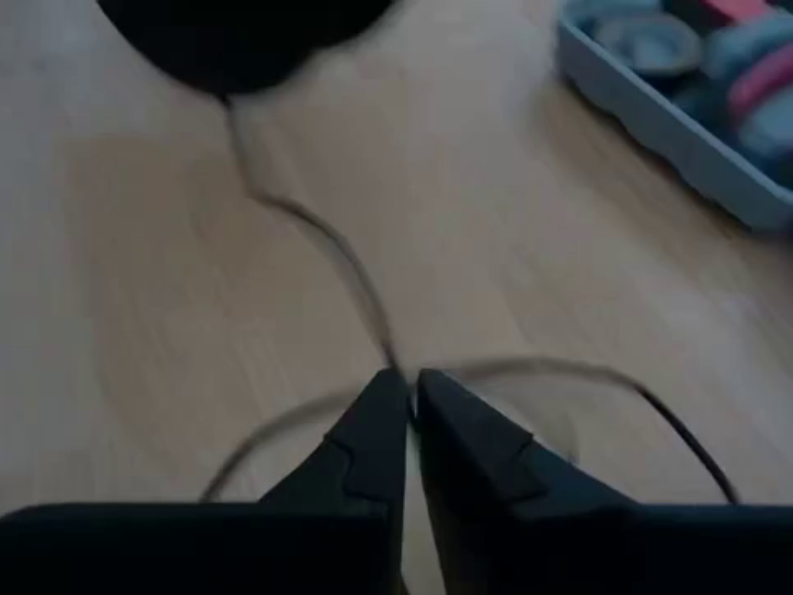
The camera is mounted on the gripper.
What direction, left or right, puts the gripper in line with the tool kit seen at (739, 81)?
Right
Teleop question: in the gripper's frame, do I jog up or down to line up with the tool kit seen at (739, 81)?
Up
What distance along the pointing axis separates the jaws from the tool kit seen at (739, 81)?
115 mm
